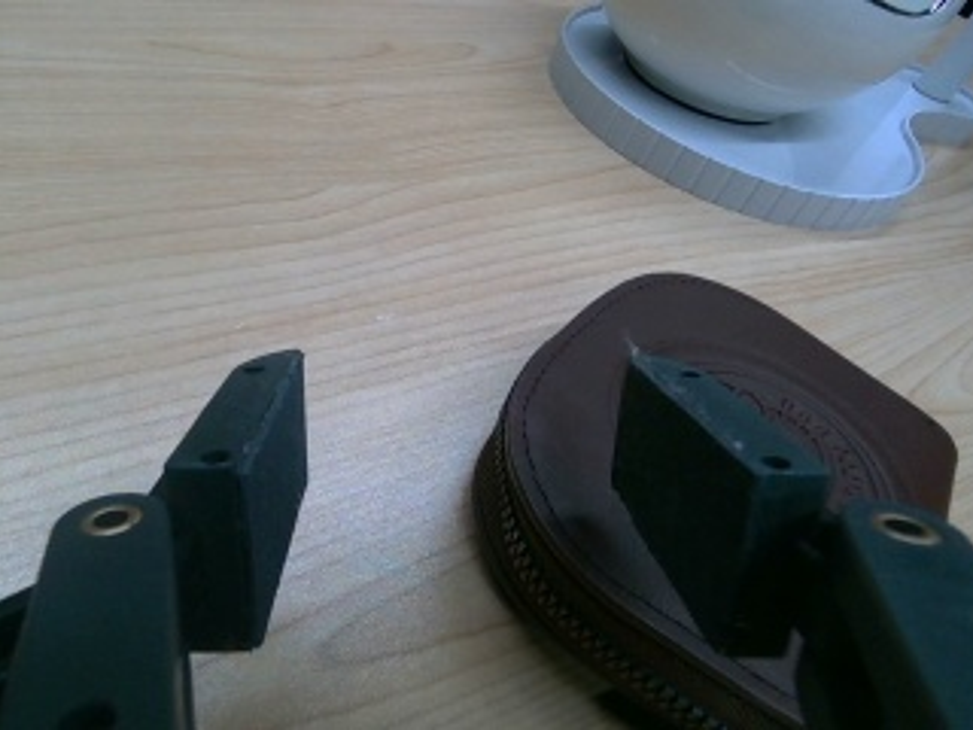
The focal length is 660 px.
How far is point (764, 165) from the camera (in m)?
0.254
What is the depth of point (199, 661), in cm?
11.3
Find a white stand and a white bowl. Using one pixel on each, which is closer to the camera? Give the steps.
White stand: pixel (822, 168), depth ≈ 26.4 cm
White bowl: pixel (755, 59), depth ≈ 23.7 cm
Compare the depths: 23.7 < 26.4
Answer: white bowl
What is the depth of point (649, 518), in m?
0.097
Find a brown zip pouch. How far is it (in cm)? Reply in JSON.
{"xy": [576, 570], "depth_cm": 11.0}
